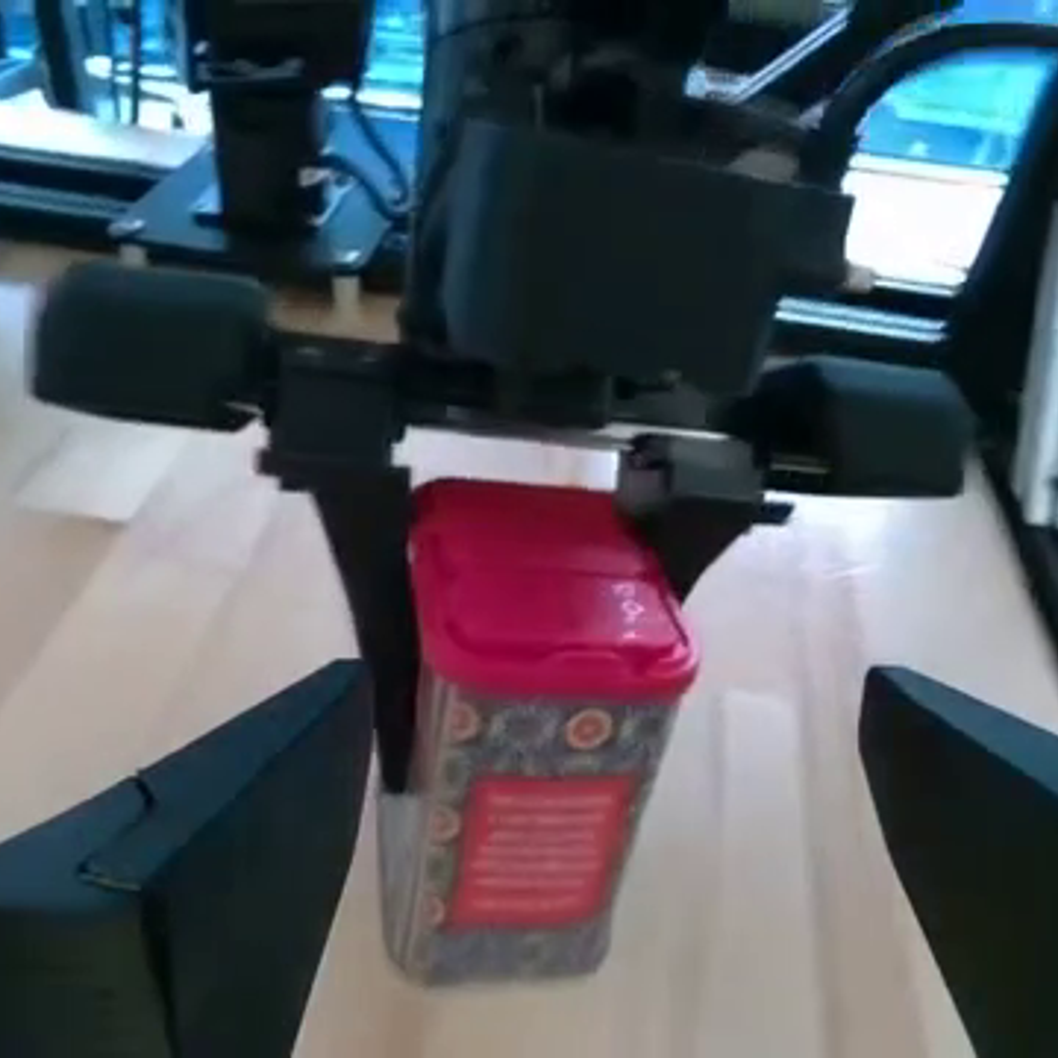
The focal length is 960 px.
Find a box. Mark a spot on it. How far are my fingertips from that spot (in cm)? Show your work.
Where the fingertips would meet: at (614, 705), depth ~ 11.0 cm
Box: at (553, 633), depth ~ 15.5 cm
Forward = object depth - fingertip depth = 15.5 - 11.0 = 4.5 cm
Right of the fingertips ~ -0.6 cm
Down from the fingertips ~ -0.4 cm
Total distance = sqrt(forward**2 + right**2 + down**2) = sqrt(4.5**2 + (-0.6)**2 + (-0.4)**2) = 4.6 cm
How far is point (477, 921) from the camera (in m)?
0.198
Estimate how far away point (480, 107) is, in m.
0.176
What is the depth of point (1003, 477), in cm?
41.2
